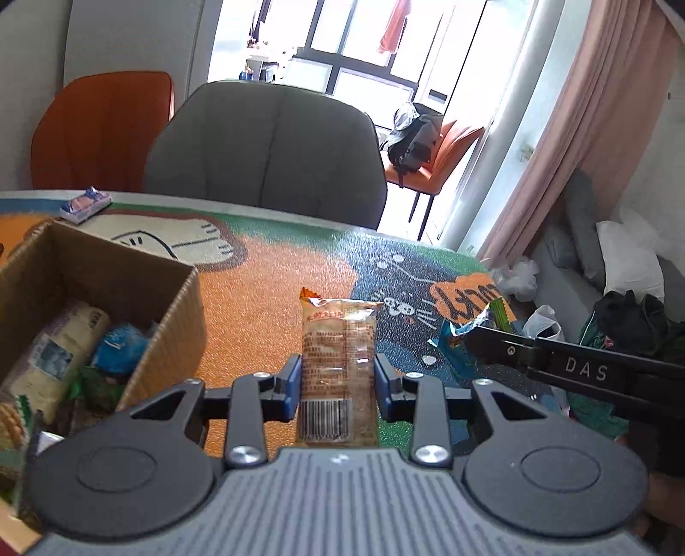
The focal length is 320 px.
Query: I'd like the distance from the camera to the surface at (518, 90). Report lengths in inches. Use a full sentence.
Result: Measured from the camera, the surface at (518, 90) is 50.1 inches away.
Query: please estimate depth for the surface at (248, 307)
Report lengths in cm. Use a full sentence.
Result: In this image, the depth of the surface at (248, 307) is roughly 31.8 centimeters.
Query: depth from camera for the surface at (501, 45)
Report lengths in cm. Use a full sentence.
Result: The surface at (501, 45) sits 136.7 centimeters from the camera.
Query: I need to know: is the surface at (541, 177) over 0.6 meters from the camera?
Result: Yes.
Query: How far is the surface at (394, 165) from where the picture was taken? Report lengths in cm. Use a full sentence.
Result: Looking through the camera, the surface at (394, 165) is about 170.6 centimeters away.
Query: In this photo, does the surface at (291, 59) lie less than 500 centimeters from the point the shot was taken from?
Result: Yes.
